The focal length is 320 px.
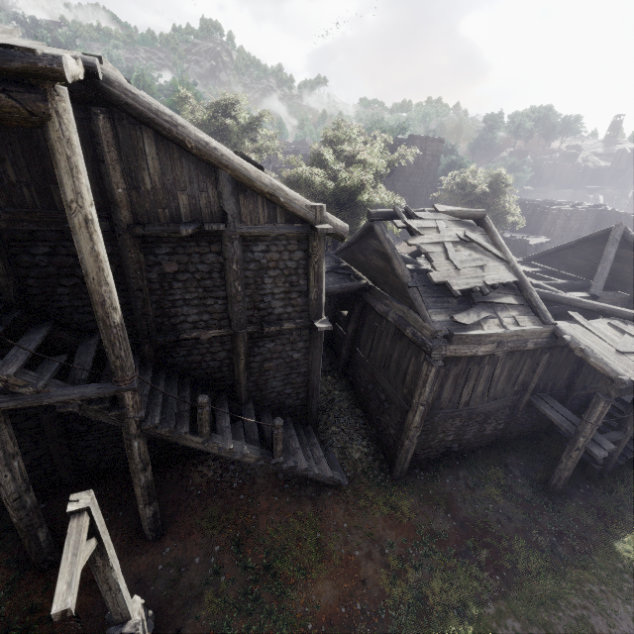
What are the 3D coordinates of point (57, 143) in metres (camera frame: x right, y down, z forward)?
(-3.88, -2.61, 4.75)

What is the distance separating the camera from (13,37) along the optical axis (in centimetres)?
522

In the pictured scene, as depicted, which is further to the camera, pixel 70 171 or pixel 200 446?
pixel 200 446

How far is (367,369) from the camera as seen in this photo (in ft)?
42.8

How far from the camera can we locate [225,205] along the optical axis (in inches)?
308

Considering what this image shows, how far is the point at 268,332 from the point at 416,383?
498 centimetres

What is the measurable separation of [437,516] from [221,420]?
7.53 meters

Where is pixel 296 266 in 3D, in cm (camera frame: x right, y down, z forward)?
(-59, -146, 927)

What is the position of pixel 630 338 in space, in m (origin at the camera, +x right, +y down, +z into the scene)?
(10.90, 0.74, 11.02)

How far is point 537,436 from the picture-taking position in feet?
44.1

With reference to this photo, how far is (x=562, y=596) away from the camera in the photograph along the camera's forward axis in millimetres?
8391

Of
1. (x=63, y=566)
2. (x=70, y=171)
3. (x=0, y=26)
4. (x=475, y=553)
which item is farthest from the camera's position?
(x=475, y=553)

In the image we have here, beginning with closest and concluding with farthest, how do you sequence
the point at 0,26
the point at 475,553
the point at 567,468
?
the point at 0,26 → the point at 475,553 → the point at 567,468

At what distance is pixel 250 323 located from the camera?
944cm

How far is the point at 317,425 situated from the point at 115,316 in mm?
8519

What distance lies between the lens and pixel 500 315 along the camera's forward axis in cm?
1072

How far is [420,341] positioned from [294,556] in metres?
7.07

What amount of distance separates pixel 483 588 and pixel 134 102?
1435cm

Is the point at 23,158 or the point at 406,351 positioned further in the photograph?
the point at 406,351

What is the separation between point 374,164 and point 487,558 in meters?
18.2

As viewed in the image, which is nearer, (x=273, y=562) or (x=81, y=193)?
(x=81, y=193)

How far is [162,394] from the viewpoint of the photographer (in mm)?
8047

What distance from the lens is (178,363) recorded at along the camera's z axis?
922 cm
